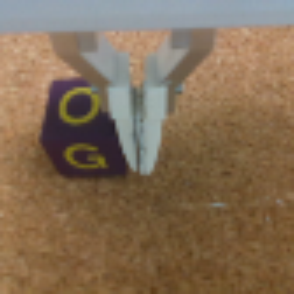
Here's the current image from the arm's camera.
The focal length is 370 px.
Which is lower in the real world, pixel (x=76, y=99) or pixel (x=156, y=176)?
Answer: pixel (x=156, y=176)
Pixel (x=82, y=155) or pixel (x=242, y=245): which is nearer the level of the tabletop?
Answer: pixel (x=242, y=245)
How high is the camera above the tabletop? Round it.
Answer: roughly 17 centimeters
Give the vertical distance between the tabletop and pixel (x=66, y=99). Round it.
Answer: roughly 4 centimeters
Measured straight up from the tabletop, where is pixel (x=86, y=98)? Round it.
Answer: roughly 5 centimeters
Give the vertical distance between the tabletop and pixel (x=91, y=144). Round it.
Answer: roughly 4 centimeters
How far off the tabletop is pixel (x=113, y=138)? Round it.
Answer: roughly 4 centimeters
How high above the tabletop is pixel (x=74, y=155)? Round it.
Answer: roughly 3 centimeters
